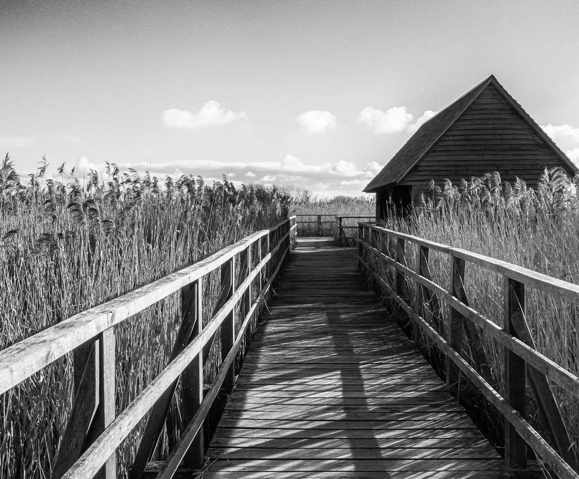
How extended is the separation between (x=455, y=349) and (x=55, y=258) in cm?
367

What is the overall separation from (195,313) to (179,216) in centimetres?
441

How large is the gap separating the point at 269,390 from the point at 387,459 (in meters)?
1.44

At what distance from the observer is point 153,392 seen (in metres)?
2.11

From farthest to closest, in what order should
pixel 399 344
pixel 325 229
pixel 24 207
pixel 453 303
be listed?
pixel 325 229
pixel 24 207
pixel 399 344
pixel 453 303

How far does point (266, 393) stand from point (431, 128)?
17924 millimetres

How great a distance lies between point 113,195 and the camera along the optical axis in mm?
8016

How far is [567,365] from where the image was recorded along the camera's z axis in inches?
117

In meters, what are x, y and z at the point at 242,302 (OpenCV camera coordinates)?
(-0.47, 0.64, 5.33)

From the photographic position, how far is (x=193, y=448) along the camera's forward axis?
3.03 meters

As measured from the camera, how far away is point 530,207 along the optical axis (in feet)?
25.2

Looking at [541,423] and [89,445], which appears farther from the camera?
[541,423]

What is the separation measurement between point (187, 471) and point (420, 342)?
3305mm

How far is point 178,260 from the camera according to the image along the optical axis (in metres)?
5.30

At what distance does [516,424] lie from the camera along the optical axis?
2.73 metres

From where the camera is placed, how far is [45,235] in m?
4.70

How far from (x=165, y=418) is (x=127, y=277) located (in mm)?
2157

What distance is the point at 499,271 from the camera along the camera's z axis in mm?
3046

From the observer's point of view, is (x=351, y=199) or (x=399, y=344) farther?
(x=351, y=199)

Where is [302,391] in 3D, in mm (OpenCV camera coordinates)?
(107, 1267, 4381)

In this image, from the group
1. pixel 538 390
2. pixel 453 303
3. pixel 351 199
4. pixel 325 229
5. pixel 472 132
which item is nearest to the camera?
pixel 538 390

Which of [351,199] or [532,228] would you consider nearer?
[532,228]

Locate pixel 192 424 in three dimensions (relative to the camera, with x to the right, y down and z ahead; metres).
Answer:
(-0.51, 0.98, 2.78)
